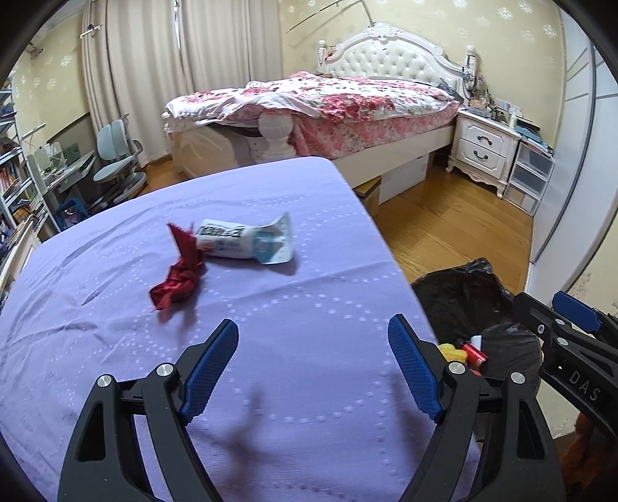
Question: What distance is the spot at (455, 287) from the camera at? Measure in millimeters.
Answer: Approximately 336 millimeters.

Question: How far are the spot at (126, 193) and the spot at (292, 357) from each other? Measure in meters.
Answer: I get 2.328 meters.

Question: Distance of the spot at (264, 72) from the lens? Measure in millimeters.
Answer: I'd estimate 2335 millimeters.

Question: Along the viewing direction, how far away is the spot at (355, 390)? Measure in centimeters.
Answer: Approximately 11.9 centimeters.

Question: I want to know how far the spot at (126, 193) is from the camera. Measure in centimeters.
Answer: It's 161.7 centimeters away.

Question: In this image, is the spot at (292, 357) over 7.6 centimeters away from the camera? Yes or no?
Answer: Yes.

